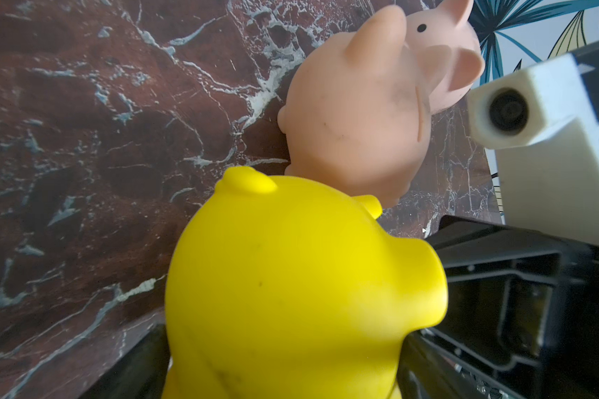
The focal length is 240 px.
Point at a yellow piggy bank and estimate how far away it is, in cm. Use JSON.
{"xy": [299, 294], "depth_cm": 6.9}
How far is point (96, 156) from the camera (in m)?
0.137
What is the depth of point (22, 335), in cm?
11.3
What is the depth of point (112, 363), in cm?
13.1
